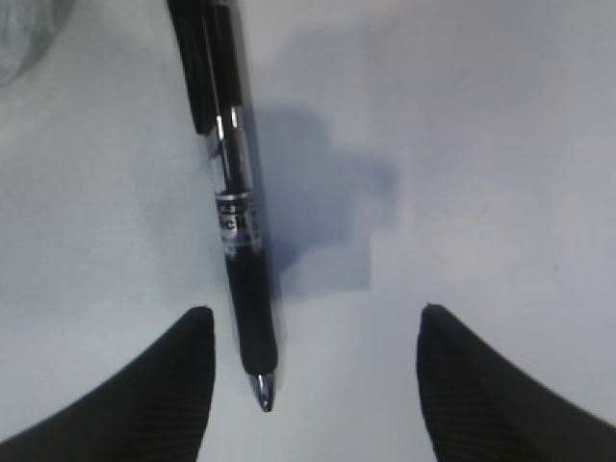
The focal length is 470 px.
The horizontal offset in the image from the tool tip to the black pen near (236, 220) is 2.3 cm to the left.
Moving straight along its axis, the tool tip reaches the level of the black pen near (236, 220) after 2.3 cm.
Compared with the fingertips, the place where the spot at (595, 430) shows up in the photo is lower.
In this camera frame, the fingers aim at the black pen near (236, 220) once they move up.
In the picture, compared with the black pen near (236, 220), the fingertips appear lower.
